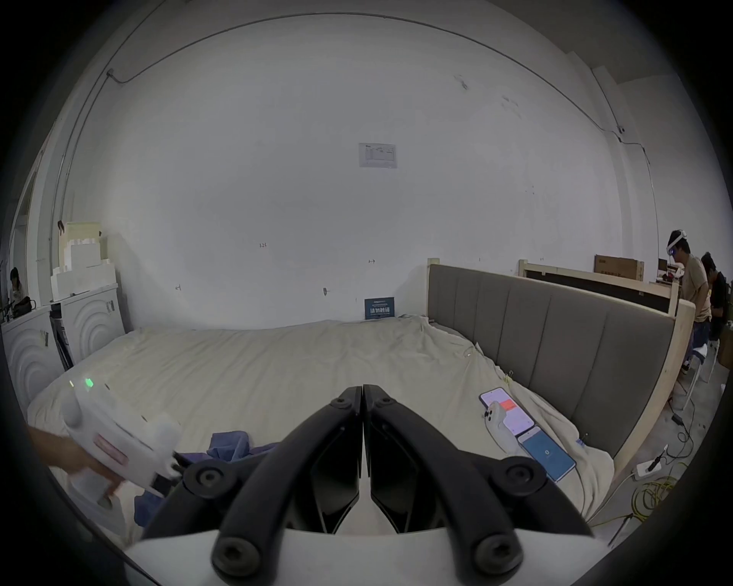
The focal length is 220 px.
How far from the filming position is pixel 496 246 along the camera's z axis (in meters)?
1.33

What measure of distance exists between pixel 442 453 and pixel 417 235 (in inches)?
50.38

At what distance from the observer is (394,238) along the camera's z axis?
1223 millimetres

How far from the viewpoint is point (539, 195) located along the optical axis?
4.293ft

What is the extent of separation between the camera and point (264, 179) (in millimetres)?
1038

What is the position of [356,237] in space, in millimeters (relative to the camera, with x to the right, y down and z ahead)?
(-62, -317, 1188)

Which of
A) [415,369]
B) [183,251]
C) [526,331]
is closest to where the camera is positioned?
[526,331]

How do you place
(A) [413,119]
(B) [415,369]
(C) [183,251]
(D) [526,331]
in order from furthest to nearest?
(A) [413,119]
(C) [183,251]
(B) [415,369]
(D) [526,331]

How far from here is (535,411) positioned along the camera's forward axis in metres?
0.37

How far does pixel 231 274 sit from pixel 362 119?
121.9cm

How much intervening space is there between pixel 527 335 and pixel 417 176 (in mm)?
1085

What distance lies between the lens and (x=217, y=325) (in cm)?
113.7

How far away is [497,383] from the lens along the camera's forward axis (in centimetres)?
51.5

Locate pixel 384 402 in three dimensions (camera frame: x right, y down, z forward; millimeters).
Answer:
(7, 46, 85)

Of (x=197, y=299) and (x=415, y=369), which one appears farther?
(x=197, y=299)

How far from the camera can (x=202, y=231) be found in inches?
40.31

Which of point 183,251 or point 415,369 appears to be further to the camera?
point 183,251

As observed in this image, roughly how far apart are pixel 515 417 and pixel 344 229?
1130 mm

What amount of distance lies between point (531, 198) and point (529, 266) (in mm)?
580

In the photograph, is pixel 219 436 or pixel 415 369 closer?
pixel 219 436

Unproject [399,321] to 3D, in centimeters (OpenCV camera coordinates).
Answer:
(17.0, 15.0, 113.2)

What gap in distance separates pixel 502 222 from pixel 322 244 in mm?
1253

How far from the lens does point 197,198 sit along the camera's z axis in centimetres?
97.6
